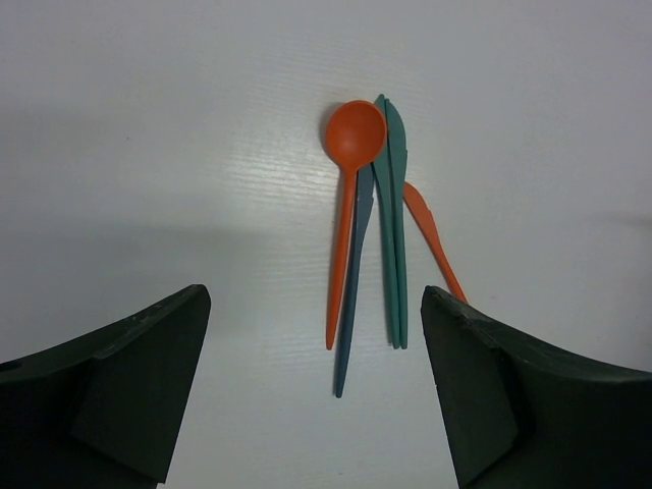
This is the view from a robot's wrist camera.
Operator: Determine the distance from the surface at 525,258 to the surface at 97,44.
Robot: I get 347 mm.
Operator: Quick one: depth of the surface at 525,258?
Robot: 347 mm.
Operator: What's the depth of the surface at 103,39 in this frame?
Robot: I'd say 213 mm.
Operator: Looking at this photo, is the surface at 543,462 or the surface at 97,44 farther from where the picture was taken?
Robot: That's the surface at 97,44.
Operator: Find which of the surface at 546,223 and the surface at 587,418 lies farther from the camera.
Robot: The surface at 546,223 is more distant.
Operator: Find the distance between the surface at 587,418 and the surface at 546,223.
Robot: It's about 333 mm.
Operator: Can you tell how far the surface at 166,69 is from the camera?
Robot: Somewhere near 226 mm.
